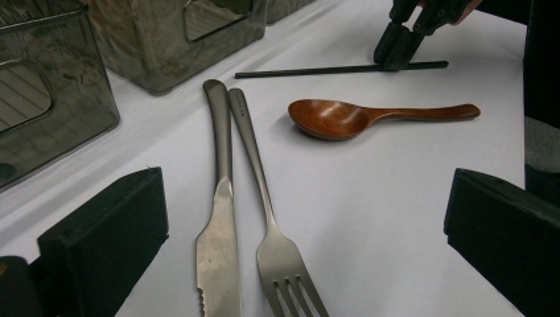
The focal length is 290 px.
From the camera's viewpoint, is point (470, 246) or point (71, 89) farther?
point (71, 89)

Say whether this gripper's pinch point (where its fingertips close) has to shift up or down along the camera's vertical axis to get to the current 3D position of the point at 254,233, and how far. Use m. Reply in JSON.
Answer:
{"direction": "down", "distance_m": 0.034}

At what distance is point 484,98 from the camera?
0.944ft

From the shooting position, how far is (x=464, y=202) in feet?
0.25

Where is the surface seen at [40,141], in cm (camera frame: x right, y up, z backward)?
(-13.5, 0.9, -16.0)

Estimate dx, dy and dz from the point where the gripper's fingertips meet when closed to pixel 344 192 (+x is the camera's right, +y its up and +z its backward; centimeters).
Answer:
(3.2, -1.5, -7.3)

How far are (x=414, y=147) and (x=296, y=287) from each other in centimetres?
14.7

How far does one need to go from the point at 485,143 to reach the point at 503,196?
213 mm

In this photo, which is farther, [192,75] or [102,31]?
[192,75]

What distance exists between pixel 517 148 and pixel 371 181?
0.15m

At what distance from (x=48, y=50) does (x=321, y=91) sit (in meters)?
0.19

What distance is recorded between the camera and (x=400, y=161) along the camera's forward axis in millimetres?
212

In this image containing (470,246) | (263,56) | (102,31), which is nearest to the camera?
(470,246)

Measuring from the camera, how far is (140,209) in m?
0.07

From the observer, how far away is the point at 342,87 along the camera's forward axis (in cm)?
26.7

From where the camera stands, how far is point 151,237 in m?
0.08

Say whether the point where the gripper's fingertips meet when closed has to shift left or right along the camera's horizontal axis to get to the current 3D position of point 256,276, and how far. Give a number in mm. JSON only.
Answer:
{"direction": "left", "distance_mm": 21}

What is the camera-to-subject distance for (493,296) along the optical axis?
15.4 centimetres

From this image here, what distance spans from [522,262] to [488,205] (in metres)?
0.01

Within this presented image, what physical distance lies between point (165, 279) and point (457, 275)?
0.16 meters

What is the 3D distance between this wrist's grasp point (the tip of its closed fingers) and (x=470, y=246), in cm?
5.8

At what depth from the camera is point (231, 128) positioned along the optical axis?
21.1cm

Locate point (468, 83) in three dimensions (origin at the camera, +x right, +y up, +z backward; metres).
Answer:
(0.200, 0.079, -0.302)

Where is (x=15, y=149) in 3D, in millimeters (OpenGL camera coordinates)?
(-141, 5, -151)

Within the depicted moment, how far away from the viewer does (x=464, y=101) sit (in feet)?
0.92

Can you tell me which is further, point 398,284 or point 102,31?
point 102,31

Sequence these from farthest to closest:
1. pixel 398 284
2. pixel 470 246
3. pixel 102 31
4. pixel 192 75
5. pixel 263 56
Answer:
pixel 263 56
pixel 192 75
pixel 102 31
pixel 398 284
pixel 470 246
